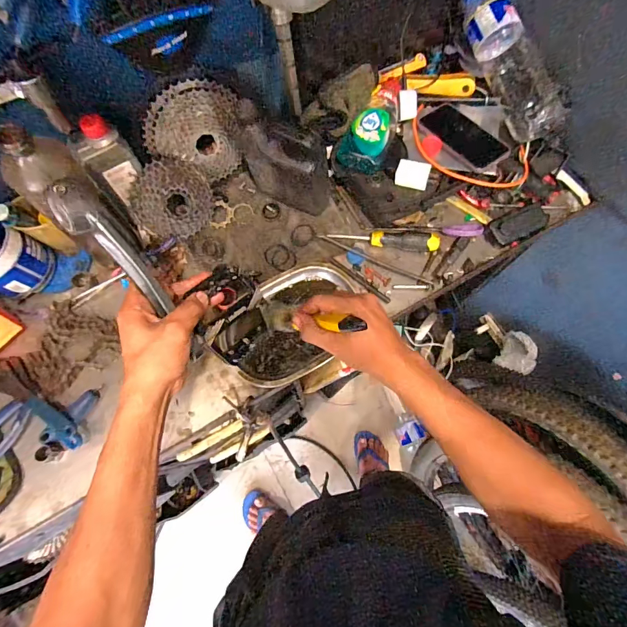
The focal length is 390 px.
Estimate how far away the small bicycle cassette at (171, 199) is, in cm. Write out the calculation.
Opposite edges: (128, 199), (213, 199)
Physical span ≈ 13.5 cm
Span in the image = 213 − 128 = 85 px
Depth = focal length × physical span / span in the image = 390 × 13.5 / 85 = 61.9 cm
